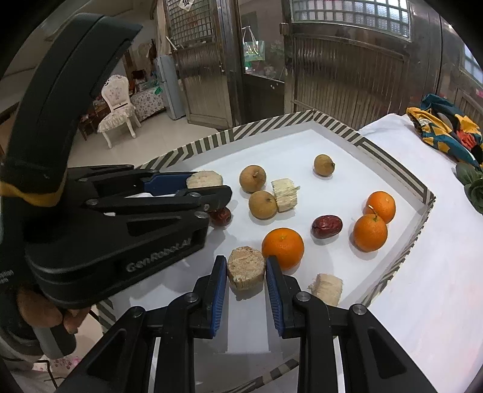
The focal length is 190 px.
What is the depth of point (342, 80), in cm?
58.1
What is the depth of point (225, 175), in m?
0.212
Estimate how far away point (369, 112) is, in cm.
56.4
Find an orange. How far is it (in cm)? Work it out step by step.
Location: (284, 243)
Opposite edges: (267, 234), (301, 259)
Apparent span = sqrt((301 - 267)^2 + (259 - 234)^2) = 42 px
Physical span ≈ 3.0 cm
Depth = focal length * physical span / apparent span = 190 * 3.0 / 42 = 13.6 cm
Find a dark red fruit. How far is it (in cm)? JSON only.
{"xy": [326, 227], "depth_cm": 13.9}
